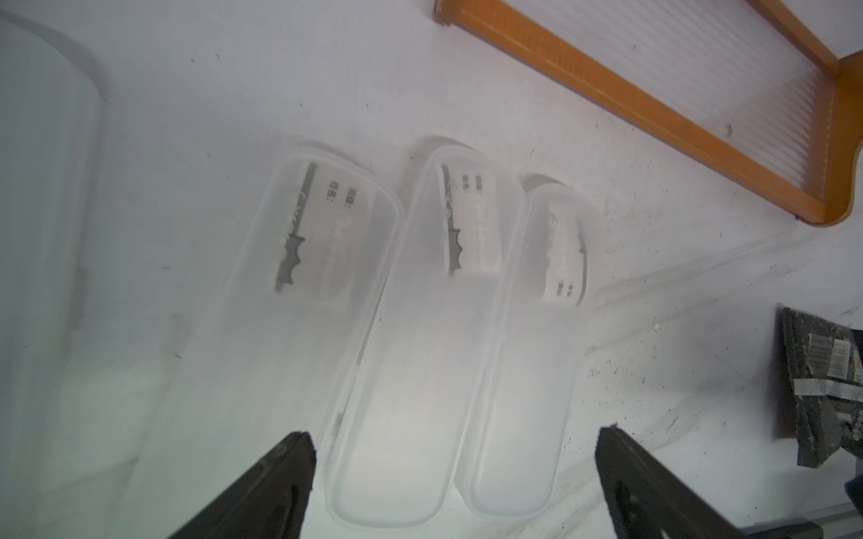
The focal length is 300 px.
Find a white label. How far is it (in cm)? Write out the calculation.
Pixel: (564, 274)
Edge pixels: (562, 304), (568, 216)
Apparent size = √((568 − 562)² + (304 − 216)²) = 88 px
Actual size ≈ 6.5 cm
Distance from the camera = focal length × actual size / apparent size = 300 × 6.5 / 88 = 22.2 cm
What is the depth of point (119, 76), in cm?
13.9
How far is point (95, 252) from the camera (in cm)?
13.7
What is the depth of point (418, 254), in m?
0.192
